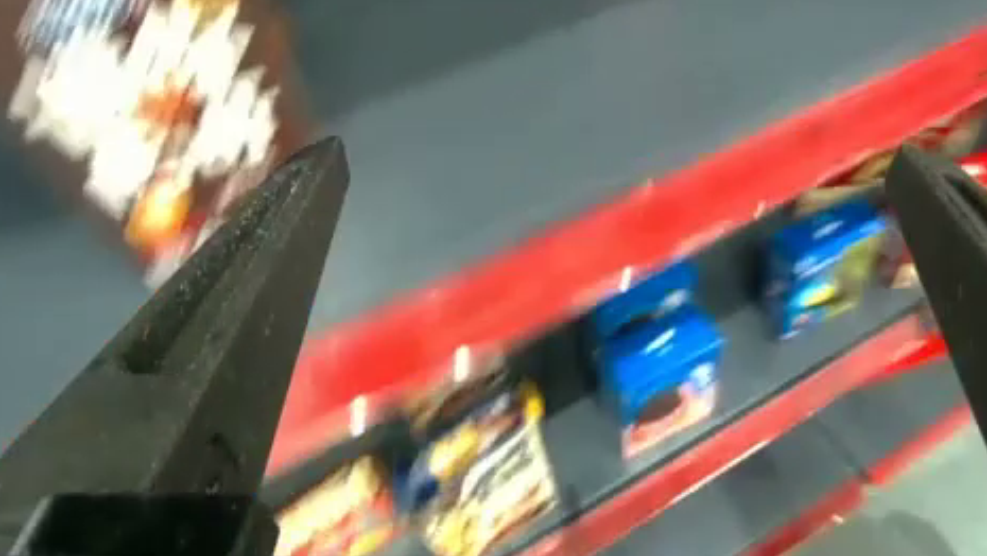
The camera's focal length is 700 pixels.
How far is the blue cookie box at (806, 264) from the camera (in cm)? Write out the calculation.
Actual span: about 13.1 cm
Opposite edges: (772, 314), (851, 200)
Span in pixels = sqrt((851 - 772)^2 + (314 - 200)^2) = 139 px
Depth = focal length * actual span / span in pixels = 700 * 13.1 / 139 = 66.0 cm
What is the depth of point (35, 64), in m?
0.22
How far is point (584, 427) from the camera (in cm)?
64.7
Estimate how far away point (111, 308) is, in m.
0.30
